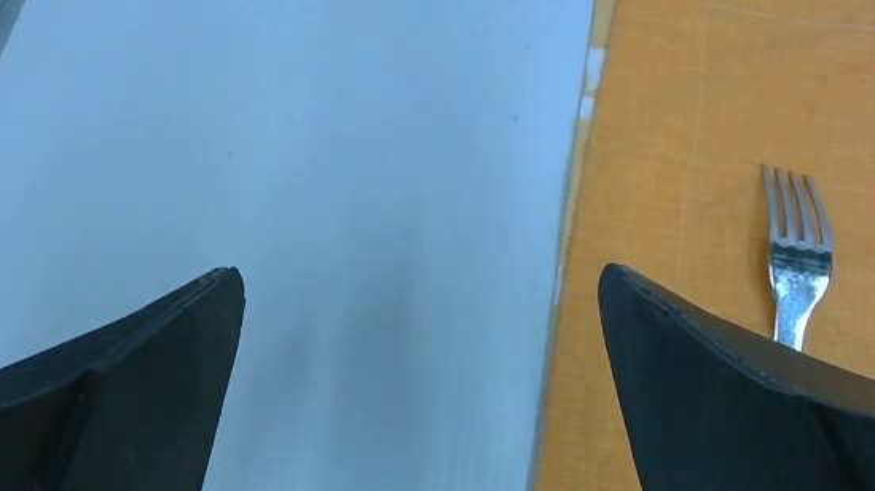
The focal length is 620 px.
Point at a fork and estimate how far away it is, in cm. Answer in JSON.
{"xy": [797, 259], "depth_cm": 26.0}
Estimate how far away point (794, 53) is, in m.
0.30
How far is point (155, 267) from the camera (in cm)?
27.5
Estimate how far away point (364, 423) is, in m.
0.25
